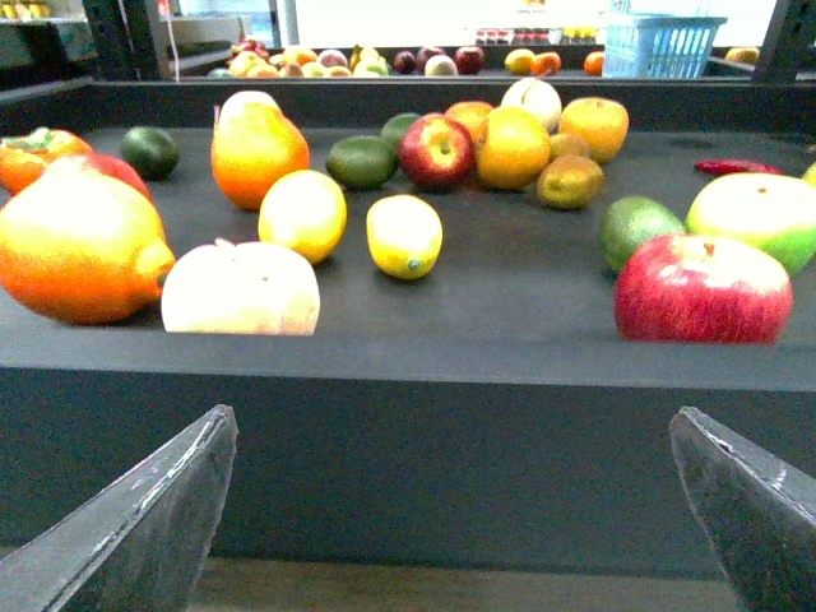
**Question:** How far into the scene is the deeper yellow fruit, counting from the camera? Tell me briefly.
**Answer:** 14.7 in, roughly.

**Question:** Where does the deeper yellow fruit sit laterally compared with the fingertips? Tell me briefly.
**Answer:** 3.4 in left, approximately.

